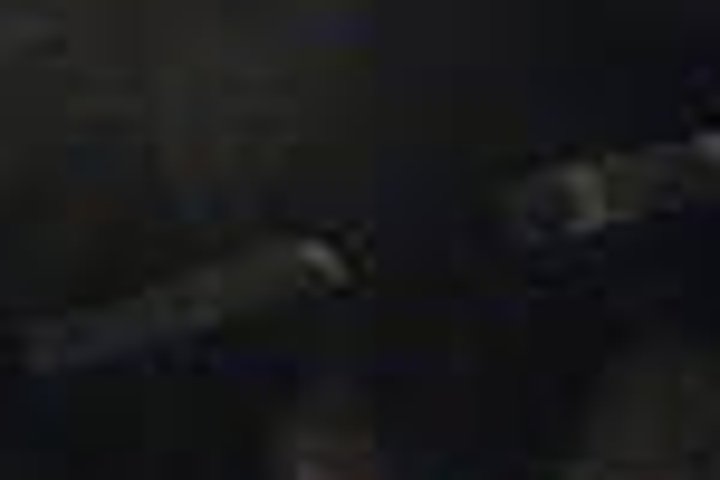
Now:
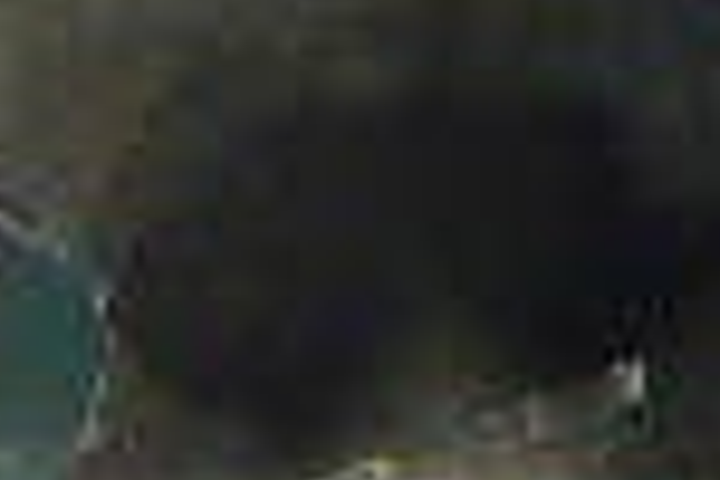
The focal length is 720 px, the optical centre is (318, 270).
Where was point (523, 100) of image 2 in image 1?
out of view
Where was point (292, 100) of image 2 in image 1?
out of view
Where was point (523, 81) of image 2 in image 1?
out of view
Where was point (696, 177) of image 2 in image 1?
out of view
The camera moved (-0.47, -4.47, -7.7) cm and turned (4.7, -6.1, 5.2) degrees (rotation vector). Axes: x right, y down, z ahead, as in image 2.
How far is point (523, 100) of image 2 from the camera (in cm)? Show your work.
In image 1: out of view, so can't triangulate
Depth by eye ≈ 20.2 cm
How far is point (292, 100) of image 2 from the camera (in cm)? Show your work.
In image 1: out of view, so can't triangulate
Depth by eye ≈ 21.7 cm
